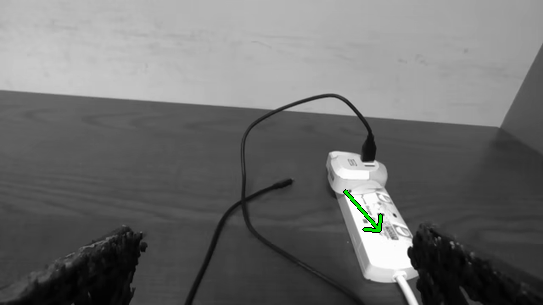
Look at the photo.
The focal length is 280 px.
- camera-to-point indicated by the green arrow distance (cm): 29.4
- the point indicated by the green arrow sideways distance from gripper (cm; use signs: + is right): 11.8
